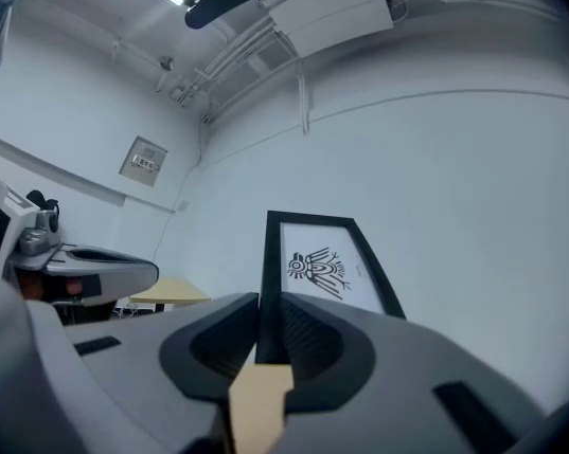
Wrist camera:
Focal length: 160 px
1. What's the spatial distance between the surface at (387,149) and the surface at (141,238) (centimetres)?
213.4
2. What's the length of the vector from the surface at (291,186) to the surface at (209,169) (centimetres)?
114.4
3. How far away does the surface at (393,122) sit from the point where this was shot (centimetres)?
60.5
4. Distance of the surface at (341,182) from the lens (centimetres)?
70.6
